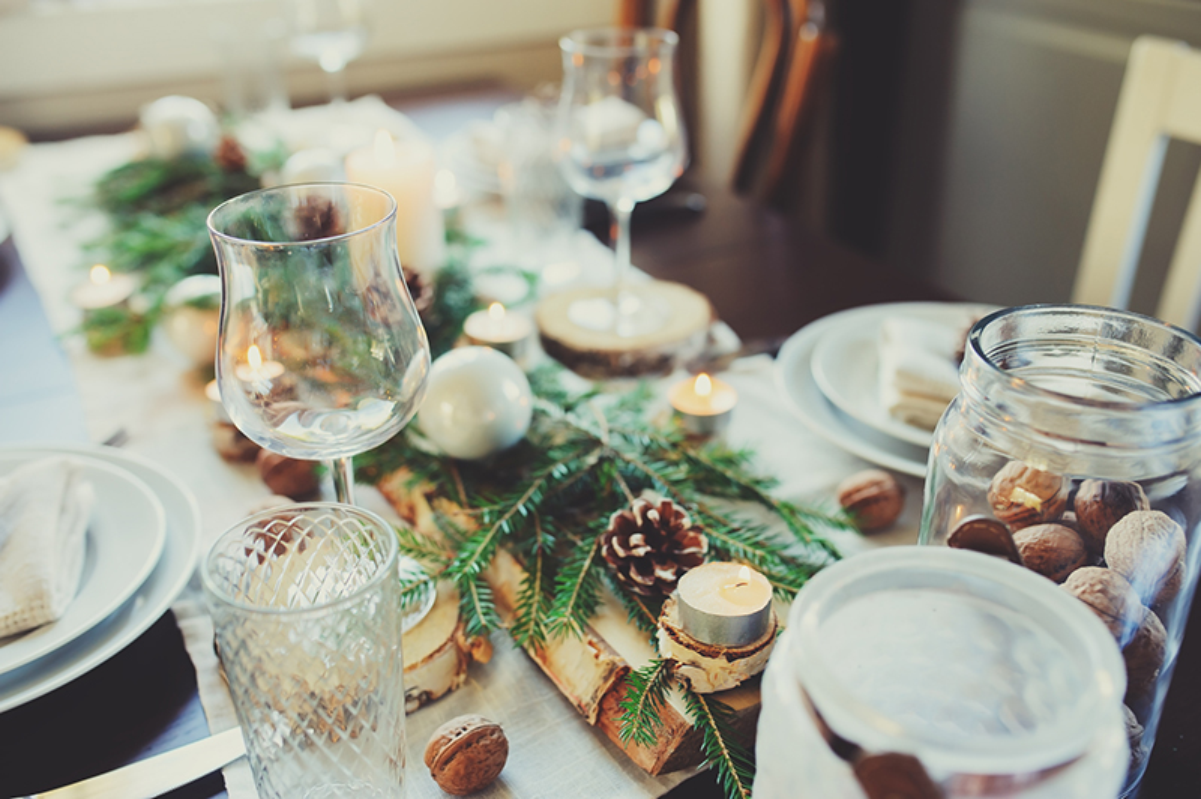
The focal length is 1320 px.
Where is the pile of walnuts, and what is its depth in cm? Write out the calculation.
Pixel: (1092, 557)
Edges: (1002, 470), (1164, 630)
Size in the image = sqrt((1164 - 1002)**2 + (630 - 470)**2) = 228 px
True size ~ 8.4 cm
Distance = focal length * true size / size in the image = 1320 * 8.4 / 228 = 48.6 cm
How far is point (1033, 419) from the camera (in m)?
0.469
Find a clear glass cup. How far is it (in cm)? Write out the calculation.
Pixel: (620, 147)
Edges: (620, 30), (620, 334)
Size in the image = 334 - 30 = 304 px
True size ~ 18.3 cm
Distance = focal length * true size / size in the image = 1320 * 18.3 / 304 = 79.5 cm
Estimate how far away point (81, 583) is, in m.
0.578
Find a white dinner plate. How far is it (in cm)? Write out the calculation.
Pixel: (826, 410)
Edges: (817, 320), (878, 464)
Size in the image = sqrt((878 - 817)**2 + (464 - 320)**2) = 156 px
True size ~ 8.2 cm
Distance = focal length * true size / size in the image = 1320 * 8.2 / 156 = 69.4 cm
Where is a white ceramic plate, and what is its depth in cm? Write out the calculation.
Pixel: (862, 362)
Edges: (835, 406), (924, 302)
Size in the image = sqrt((924 - 835)**2 + (406 - 302)**2) = 137 px
True size ~ 7.5 cm
Distance = focal length * true size / size in the image = 1320 * 7.5 / 137 = 72.3 cm
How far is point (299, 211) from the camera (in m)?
0.571
